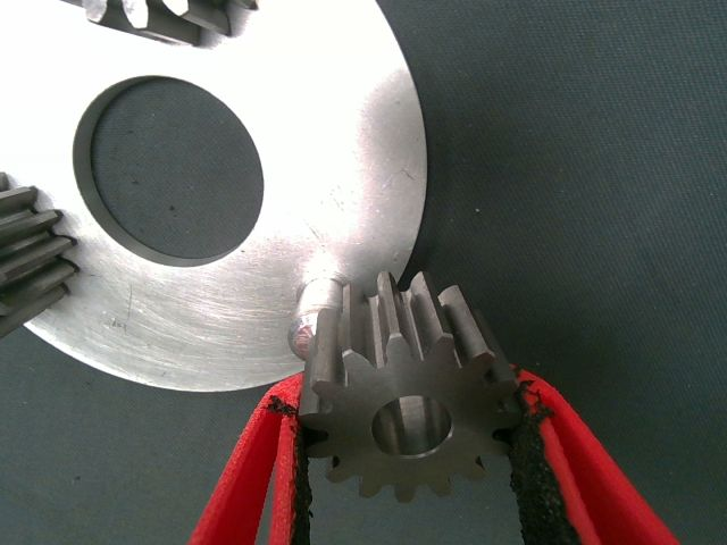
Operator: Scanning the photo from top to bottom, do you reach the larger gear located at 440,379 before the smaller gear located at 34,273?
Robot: No.
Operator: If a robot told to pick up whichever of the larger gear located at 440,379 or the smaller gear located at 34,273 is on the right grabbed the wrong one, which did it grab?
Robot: The smaller gear.
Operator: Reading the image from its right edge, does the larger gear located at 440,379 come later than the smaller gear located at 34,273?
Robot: No.
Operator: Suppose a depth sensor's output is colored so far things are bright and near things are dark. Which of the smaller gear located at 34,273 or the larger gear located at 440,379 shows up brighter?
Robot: The smaller gear.
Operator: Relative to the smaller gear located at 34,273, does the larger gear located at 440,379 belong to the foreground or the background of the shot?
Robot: The foreground.
